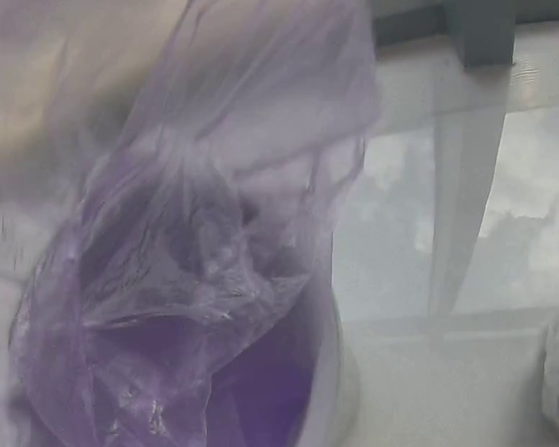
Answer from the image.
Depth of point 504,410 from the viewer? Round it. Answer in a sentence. The image puts point 504,410 at a depth of 28 cm.
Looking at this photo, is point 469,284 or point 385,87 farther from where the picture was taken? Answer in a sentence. Out of point 469,284 and point 385,87, the one further from the camera is point 385,87.
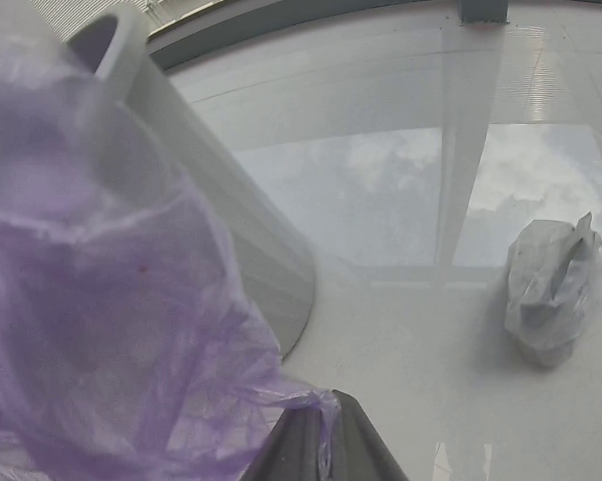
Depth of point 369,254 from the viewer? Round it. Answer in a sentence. The image puts point 369,254 at a depth of 27 cm.
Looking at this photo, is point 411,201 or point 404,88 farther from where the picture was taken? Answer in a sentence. Out of point 411,201 and point 404,88, the one further from the camera is point 404,88.
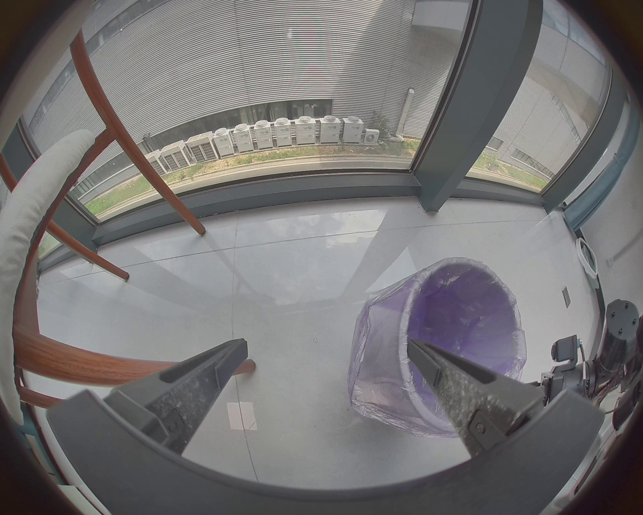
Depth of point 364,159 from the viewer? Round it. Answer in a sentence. The image puts point 364,159 at a depth of 53 cm.
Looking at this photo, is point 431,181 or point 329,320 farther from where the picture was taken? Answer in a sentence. Out of point 431,181 and point 329,320, the one further from the camera is point 431,181.
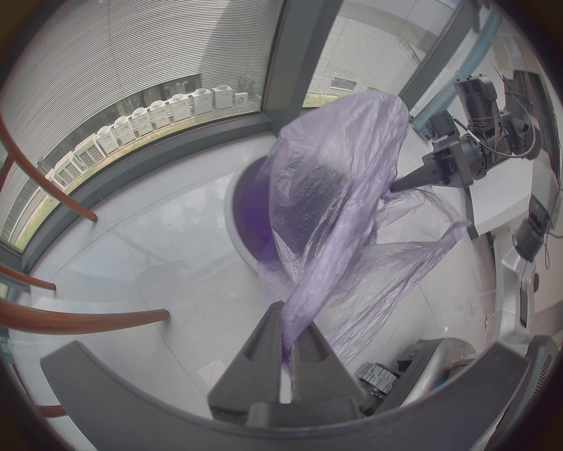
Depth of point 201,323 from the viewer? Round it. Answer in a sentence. The image puts point 201,323 at a depth of 30 cm.
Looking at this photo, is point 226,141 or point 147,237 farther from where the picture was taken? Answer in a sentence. Out of point 226,141 and point 147,237, the one further from the camera is point 226,141.
